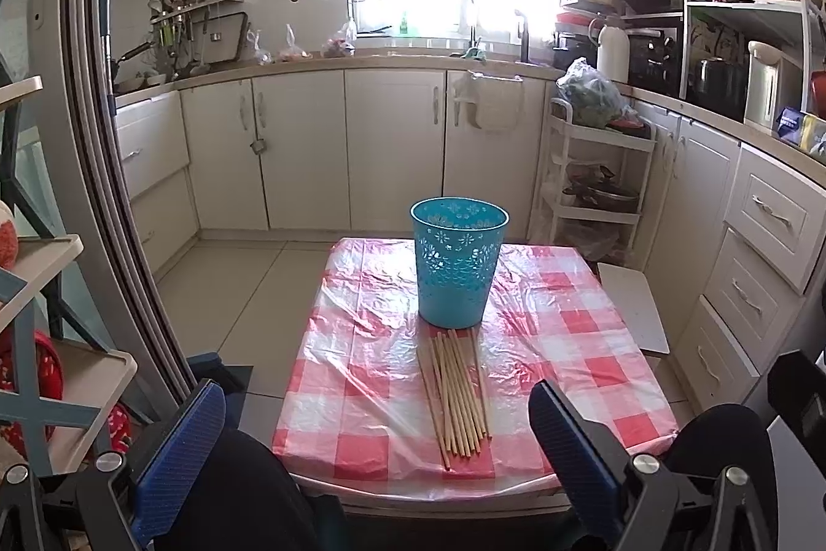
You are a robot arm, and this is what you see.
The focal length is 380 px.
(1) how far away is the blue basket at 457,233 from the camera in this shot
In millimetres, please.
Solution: 448 mm.
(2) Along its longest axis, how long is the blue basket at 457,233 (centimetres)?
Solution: 19 cm.
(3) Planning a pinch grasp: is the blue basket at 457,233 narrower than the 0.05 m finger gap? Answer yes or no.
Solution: No.
